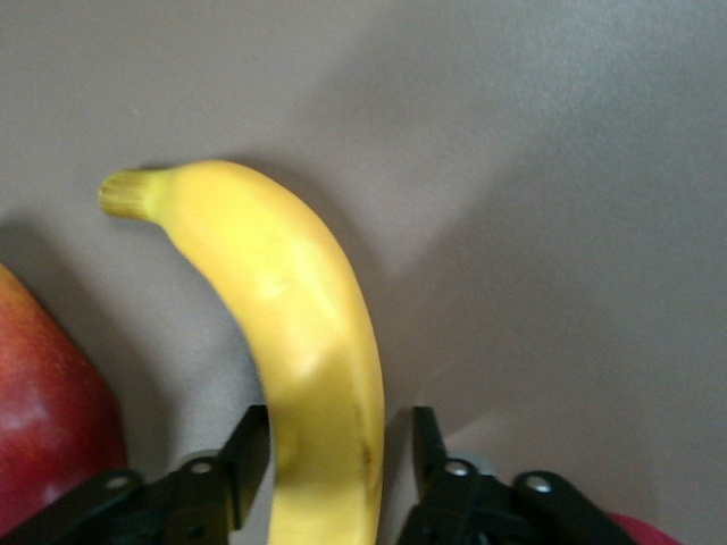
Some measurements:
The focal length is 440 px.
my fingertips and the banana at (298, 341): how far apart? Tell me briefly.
The separation between the fingertips and the banana at (298, 341) measures 6.1 cm.
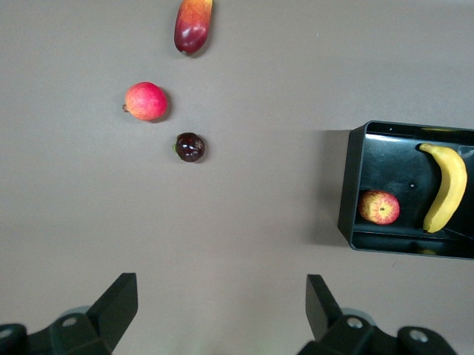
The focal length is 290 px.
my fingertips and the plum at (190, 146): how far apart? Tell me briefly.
The separation between the fingertips and the plum at (190, 146) measures 43.5 cm.
